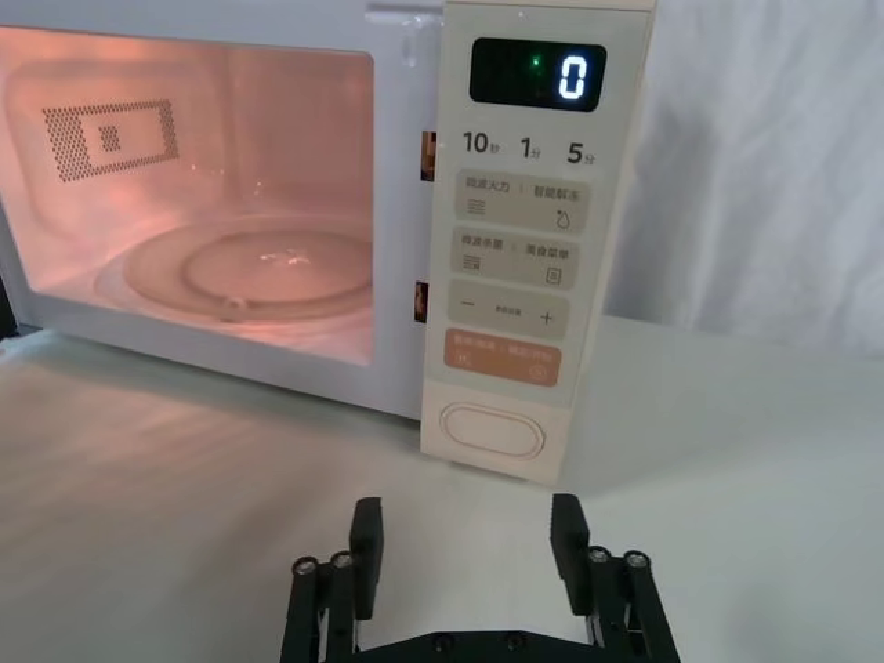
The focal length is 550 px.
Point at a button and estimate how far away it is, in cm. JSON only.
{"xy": [486, 433], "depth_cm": 30.1}
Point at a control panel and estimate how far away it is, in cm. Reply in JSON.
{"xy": [532, 223], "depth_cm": 24.2}
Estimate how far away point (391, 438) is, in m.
0.351
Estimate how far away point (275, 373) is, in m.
0.365
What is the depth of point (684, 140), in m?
0.535
